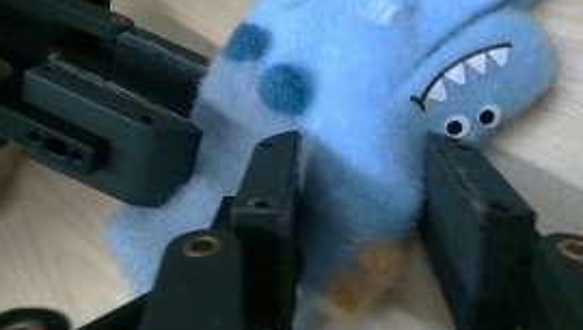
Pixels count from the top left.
Can you tell how far the glove at x=376, y=61 is from the camera?
[1] 0.05 meters
[2] 0.11 meters
[3] 0.08 meters
[4] 0.04 meters
Answer: 2
What is the distance between the camera and the point at x=154, y=253?
[1] 0.12 meters
[2] 0.24 meters
Answer: 1
Determine the additional camera distance of the point at x=167, y=76 over the point at x=566, y=188.
[1] 0.20 meters
[2] 0.04 meters
[3] 0.09 meters
Answer: 2
Tell me the depth offset from the point at x=428, y=67 to the point at x=74, y=300.
[1] 0.10 meters
[2] 0.05 meters
[3] 0.37 meters
[4] 0.19 meters
Answer: 2
How far from the camera would you say the point at x=201, y=115 is?
[1] 0.13 meters
[2] 0.19 meters
Answer: 1
How much distance separates the camera from the point at x=186, y=149?
[1] 0.11 meters
[2] 0.06 meters
[3] 0.41 meters
[4] 0.21 meters
Answer: 1
